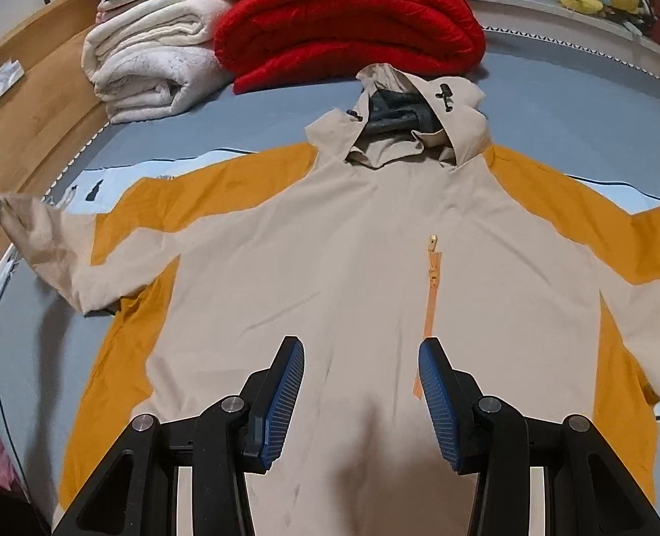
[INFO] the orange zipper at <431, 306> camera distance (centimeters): 26.5
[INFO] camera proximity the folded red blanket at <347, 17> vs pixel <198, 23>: folded red blanket at <347, 17>
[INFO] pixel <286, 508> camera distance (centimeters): 19.0
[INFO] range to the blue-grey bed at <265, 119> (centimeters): 54.0
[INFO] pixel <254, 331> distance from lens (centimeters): 28.7
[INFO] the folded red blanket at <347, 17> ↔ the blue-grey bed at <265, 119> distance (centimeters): 25.3
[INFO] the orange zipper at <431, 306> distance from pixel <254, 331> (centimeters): 16.4
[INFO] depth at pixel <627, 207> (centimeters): 27.0
